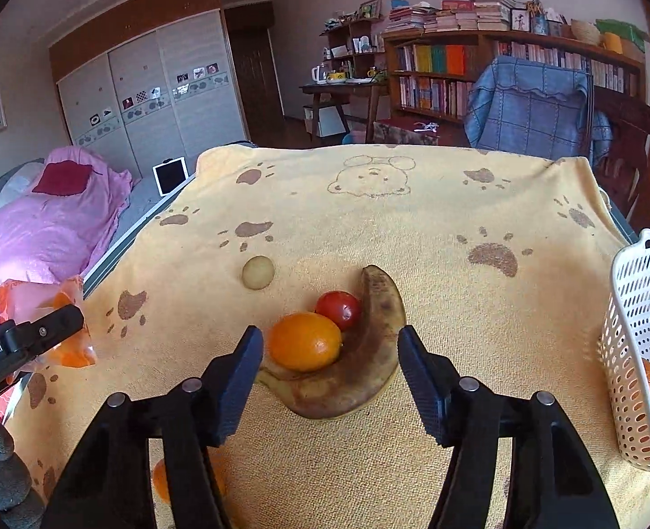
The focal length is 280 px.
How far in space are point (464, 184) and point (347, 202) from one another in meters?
0.152

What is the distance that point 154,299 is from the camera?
0.779ft

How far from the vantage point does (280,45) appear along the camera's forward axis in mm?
3730

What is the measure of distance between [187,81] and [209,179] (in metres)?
3.359

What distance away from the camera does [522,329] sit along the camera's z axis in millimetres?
156

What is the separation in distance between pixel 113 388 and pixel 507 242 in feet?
1.231

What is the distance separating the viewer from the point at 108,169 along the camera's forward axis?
1571 mm

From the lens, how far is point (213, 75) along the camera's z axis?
263.2 cm

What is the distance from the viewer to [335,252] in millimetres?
242

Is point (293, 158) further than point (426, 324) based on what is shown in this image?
Yes

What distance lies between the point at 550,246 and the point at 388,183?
0.202 metres

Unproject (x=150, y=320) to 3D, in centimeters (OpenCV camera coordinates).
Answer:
(-16.4, 5.3, 21.8)

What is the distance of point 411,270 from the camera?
214mm

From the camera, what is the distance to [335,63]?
2.252m

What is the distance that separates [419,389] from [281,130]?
4.480m

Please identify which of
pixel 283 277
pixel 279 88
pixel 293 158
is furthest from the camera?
pixel 279 88

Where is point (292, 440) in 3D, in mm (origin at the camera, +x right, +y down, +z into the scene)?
(-19, 102, 136)

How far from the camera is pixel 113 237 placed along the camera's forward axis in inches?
45.72

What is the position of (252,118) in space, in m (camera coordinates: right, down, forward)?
(-1.225, -2.424, 4.041)

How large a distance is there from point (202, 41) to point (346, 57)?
1896 mm

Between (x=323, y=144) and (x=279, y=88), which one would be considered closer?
(x=323, y=144)

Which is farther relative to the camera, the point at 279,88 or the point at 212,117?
the point at 279,88

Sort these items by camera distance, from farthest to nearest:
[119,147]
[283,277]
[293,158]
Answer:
[119,147] > [293,158] > [283,277]
